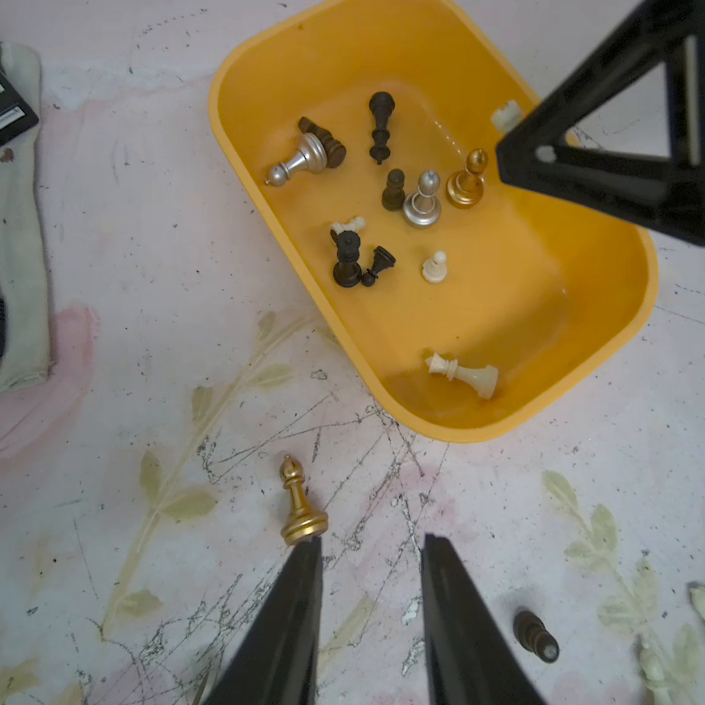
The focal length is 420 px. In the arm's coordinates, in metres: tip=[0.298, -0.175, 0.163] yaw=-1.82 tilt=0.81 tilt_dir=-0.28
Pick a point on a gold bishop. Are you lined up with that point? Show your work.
Gold bishop: at (301, 507)
Spot straight below the gripper: (367, 519)
Offset right in the picture ≈ -0.035 m
Offset up in the picture ≈ 0.008 m
Picture right, in the arm's axes = (cos(yaw), sin(yaw)) = (cos(-1.82), sin(-1.82)) = (-0.247, -0.969)
Picture up, in the arm's axes = (-sin(yaw), cos(yaw)) = (0.969, -0.247)
Move = offset right × picture right + offset up × picture up = -0.035 × (-0.247, -0.969) + 0.008 × (0.969, -0.247) = (0.016, 0.032) m
New position = tip + move = (0.298, -0.175) + (0.016, 0.032) = (0.314, -0.143) m
Length of the move = √(0.016² + 0.032²) = 0.036 m
Lined up (within 0.02 m)? 0.036 ≥ 0.02, so no
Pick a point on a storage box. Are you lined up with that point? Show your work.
Storage box: at (557, 289)
Spot straight below the gripper: (367, 519)
Offset right in the picture ≈ 0.124 m
Offset up in the picture ≈ 0.129 m
Picture right, in the arm's axes = (cos(yaw), sin(yaw)) = (cos(-1.82), sin(-1.82)) = (-0.247, -0.969)
Picture up, in the arm's axes = (-sin(yaw), cos(yaw)) = (0.969, -0.247)
Move = offset right × picture right + offset up × picture up = 0.124 × (-0.247, -0.969) + 0.129 × (0.969, -0.247) = (0.094, -0.152) m
New position = tip + move = (0.298, -0.175) + (0.094, -0.152) = (0.392, -0.327) m
Length of the move = √(0.094² + (-0.152)²) = 0.179 m
Lined up (within 0.02 m)? 0.179 ≥ 0.02, so no
